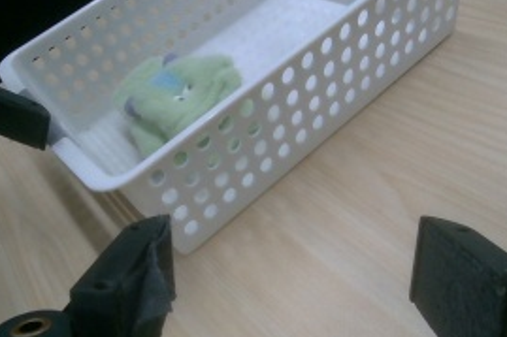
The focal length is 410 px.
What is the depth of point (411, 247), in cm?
22.0
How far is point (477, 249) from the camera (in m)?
0.080
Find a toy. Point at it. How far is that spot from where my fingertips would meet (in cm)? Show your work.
Where the fingertips would meet: pixel (287, 238), depth ≈ 11.2 cm
Toy: pixel (174, 87), depth ≈ 28.8 cm
Forward = object depth - fingertip depth = 28.8 - 11.2 = 17.6 cm
Right of the fingertips ≈ -6.6 cm
Down from the fingertips ≈ -9.6 cm
Distance = √(forward² + right² + down²) = √(17.6² + (-6.6)² + (-9.6)²) = 21.1 cm
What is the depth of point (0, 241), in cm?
31.5
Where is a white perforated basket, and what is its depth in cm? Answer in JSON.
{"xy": [321, 44], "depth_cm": 22.3}
